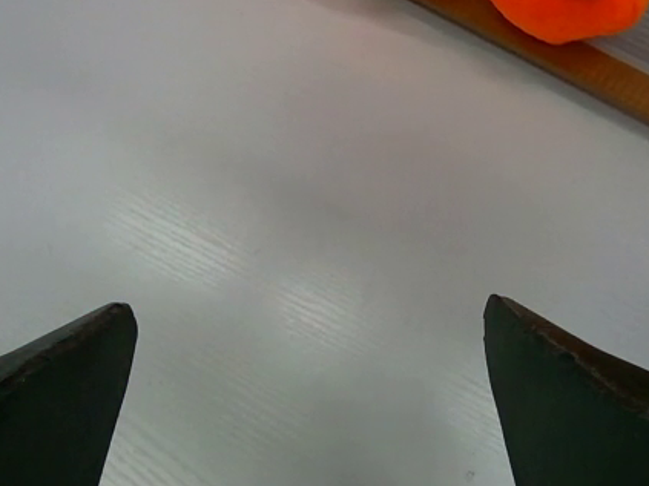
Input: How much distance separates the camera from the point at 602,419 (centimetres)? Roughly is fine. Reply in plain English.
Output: It's about 9 centimeters away.
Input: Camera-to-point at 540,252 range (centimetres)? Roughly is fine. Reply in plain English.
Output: The depth is 33 centimeters.
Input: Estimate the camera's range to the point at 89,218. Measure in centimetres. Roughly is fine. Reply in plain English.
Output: 38 centimeters or so.
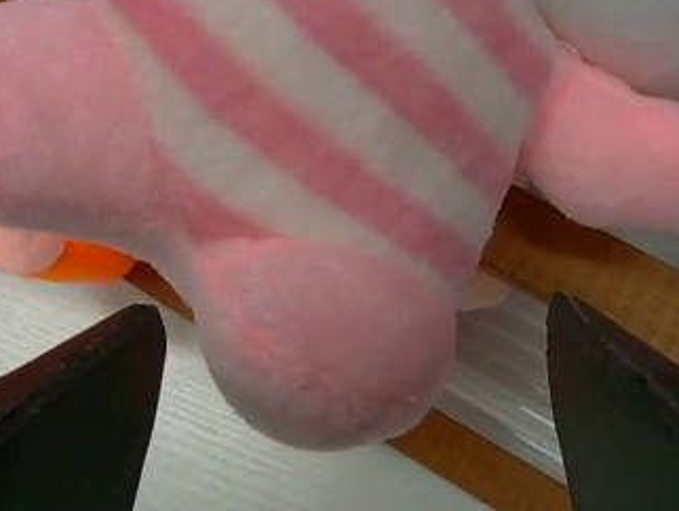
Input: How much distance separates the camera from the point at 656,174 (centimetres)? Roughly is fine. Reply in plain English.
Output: It's about 15 centimeters away.
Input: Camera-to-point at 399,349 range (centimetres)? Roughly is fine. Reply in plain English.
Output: The depth is 13 centimeters.
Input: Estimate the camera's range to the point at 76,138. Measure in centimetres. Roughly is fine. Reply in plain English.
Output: 13 centimeters or so.
